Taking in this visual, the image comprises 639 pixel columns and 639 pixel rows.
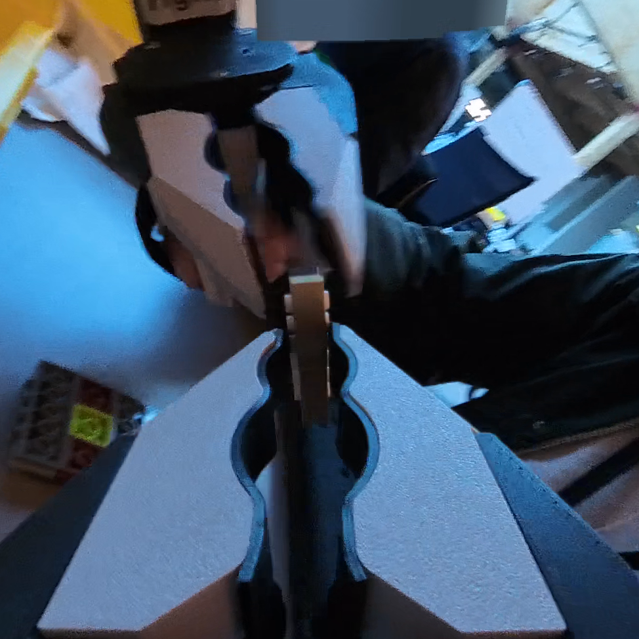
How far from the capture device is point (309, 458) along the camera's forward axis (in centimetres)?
29.5

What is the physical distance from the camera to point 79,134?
387mm

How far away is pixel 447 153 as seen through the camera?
5.115 ft

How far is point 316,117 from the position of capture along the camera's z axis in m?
0.200

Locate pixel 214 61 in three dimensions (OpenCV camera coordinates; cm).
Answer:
(-4.2, -10.0, 22.5)

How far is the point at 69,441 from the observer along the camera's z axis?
0.193m

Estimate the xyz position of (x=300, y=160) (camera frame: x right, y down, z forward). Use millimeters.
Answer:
(-6, -50, 179)

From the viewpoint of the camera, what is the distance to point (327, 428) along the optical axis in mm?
323

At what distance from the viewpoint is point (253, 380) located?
0.109 metres

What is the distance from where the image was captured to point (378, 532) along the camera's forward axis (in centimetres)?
7.3

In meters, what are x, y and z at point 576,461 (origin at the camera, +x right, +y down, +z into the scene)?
(0.179, 0.102, 0.361)

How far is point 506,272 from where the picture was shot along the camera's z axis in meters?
0.476

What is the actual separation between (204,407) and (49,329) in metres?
0.171
